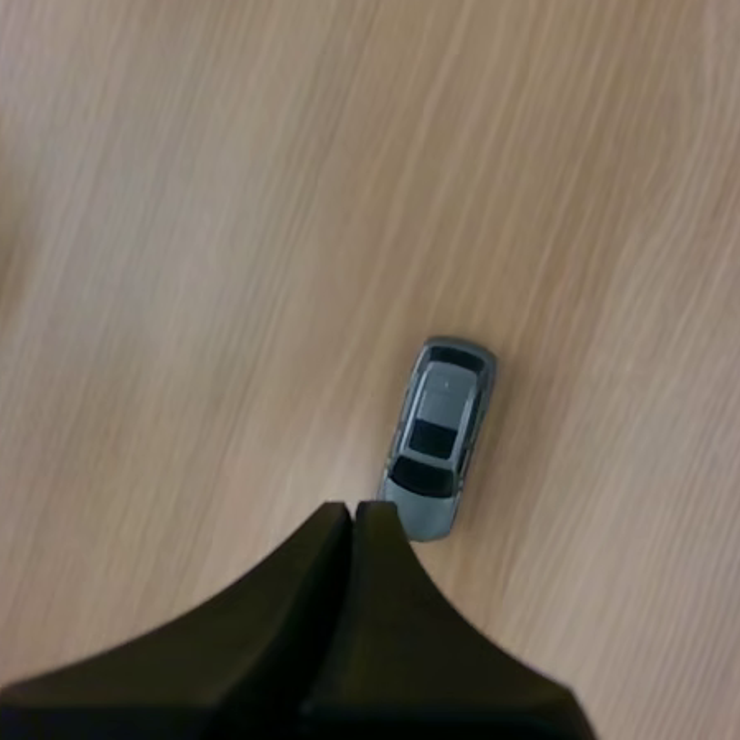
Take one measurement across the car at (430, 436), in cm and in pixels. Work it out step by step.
Real size ~ 2.5 cm
Edge pixels: (398, 427), (473, 449)
Apparent size = sqrt((473 - 398)**2 + (449 - 427)**2) = 78 px
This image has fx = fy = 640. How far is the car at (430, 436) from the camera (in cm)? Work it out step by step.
Distance = focal length * real size / apparent size = 640 * 2.5 / 78 = 20.5 cm
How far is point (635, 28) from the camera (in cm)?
21.4
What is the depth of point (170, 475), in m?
0.23
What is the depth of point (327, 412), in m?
0.23
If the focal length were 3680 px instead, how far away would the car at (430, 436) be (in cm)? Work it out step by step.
Distance = focal length * real size / apparent size = 3680 * 2.5 / 78 = 117.9 cm
